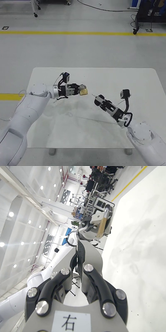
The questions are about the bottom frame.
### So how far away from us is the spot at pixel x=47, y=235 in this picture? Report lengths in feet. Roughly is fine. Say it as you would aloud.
twenty feet

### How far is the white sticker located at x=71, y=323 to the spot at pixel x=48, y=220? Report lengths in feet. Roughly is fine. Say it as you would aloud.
twenty-two feet

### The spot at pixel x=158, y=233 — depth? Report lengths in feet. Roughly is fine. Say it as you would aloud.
one foot

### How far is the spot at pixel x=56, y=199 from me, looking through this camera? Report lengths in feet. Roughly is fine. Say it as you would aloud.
nineteen feet

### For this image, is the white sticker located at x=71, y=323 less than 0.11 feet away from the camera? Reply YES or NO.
NO

